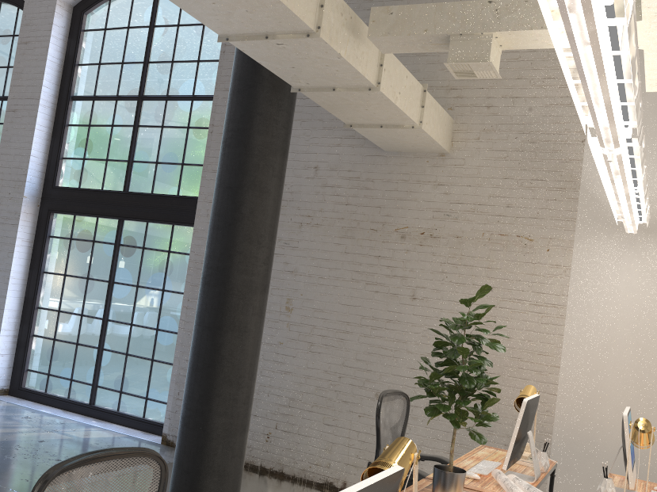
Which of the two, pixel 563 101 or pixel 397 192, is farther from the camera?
pixel 397 192

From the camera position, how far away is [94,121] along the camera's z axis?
8.25 meters

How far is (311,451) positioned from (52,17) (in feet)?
19.4

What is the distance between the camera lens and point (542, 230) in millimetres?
5626

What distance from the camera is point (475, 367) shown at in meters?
3.45

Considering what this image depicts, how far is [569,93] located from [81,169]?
550 cm

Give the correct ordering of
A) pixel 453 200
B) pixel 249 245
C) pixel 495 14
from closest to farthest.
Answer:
pixel 495 14, pixel 249 245, pixel 453 200

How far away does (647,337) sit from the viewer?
522 cm

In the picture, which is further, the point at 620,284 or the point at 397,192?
the point at 397,192

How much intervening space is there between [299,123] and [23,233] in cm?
376

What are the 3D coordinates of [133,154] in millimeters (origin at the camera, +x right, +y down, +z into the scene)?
(-2207, -1032, 7914)

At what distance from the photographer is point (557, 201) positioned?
560cm

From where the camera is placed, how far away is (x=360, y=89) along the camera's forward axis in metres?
4.49

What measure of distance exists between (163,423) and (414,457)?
217 inches

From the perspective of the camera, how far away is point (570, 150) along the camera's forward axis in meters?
5.61

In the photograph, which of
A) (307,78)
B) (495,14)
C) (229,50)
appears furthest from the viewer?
(229,50)

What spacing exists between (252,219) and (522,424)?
93.3 inches

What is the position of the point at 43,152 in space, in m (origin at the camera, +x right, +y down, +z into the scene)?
(-3.41, -1.12, 8.33)

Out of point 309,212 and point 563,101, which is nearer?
point 563,101

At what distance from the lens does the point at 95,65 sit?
835cm

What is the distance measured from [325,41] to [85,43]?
570 centimetres

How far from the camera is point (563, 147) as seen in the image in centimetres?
564

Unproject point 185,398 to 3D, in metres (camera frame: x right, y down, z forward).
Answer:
(-1.06, 1.13, 5.20)
